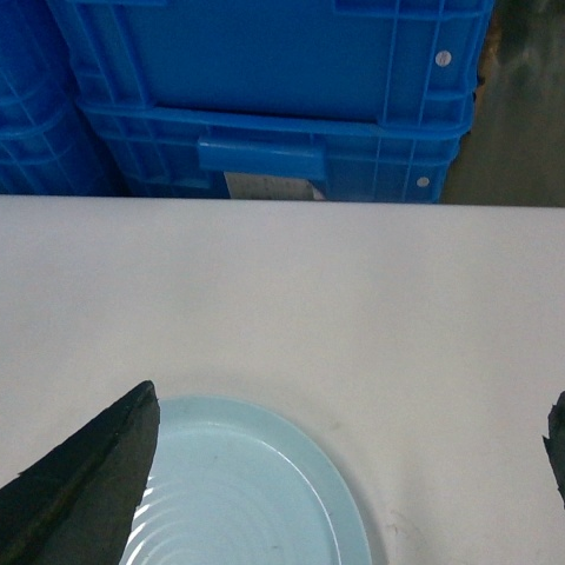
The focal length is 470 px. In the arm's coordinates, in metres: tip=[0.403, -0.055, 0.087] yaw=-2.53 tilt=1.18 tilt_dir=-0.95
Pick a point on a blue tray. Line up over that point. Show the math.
Blue tray: at (245, 487)
Going straight down, the gripper lands at: (334, 545)
Offset right in the picture ≈ -0.047 m
Offset up in the picture ≈ 0.027 m
Picture right, in the arm's axes = (cos(yaw), sin(yaw)) = (cos(-2.53), sin(-2.53)) = (-0.819, -0.574)
Picture up, in the arm's axes = (-sin(yaw), cos(yaw)) = (0.574, -0.819)
Move = offset right × picture right + offset up × picture up = -0.047 × (-0.819, -0.574) + 0.027 × (0.574, -0.819) = (0.054, 0.005) m
Target = tip + move = (0.403, -0.055) + (0.054, 0.005) = (0.457, -0.050) m
Length of the move = √(0.054² + 0.005²) = 0.054 m
Lined up before moving (within 0.02 m)? 0.054 ≥ 0.02, so no
